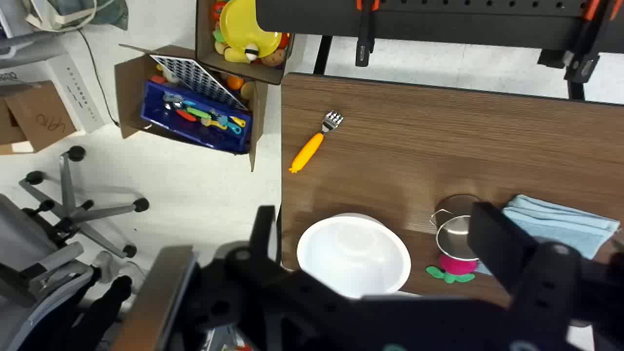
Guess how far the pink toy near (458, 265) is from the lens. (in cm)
66.5 cm or so.

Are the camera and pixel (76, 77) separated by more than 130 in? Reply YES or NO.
NO

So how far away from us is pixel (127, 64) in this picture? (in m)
About 1.202 m from the camera.

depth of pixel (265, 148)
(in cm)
It's about 158.6 cm away.

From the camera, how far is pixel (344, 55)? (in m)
Pixel (344, 55) sits about 1.248 m away.

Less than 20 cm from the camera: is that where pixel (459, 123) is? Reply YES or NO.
NO

